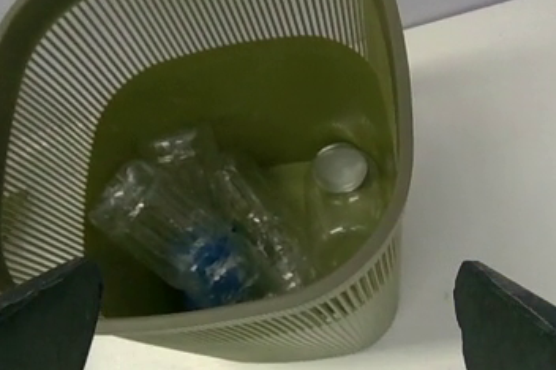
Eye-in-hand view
An arrow drawn on the photo from the blue label @ (193, 244) to the pale cap @ (335, 168) points which way horizontally, left or right?

right

If the arm was aimed at the pale cap @ (335, 168) but stopped at the blue label @ (193, 244), on which side of its target did it miss, right or left?

left

